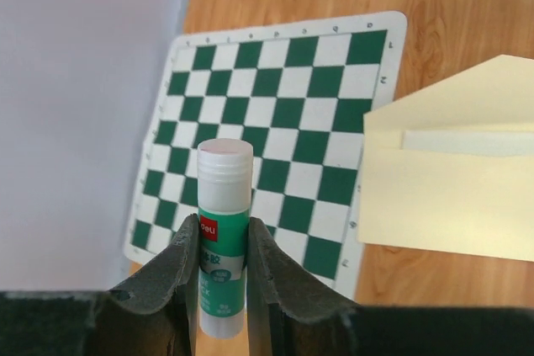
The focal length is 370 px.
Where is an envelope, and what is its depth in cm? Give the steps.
Position in the image: (457, 203)
Opposite edges: (468, 254), (478, 65)
Span in the image = √((478 - 468)² + (254 - 65)²) = 189 px
Actual span ≈ 15.3 cm
Depth = focal length × actual span / span in the image = 370 × 15.3 / 189 = 30.0 cm
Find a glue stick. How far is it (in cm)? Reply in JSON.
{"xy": [224, 153], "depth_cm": 12.2}
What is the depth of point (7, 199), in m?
0.404
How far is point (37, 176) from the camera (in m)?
0.428
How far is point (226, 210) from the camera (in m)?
0.128
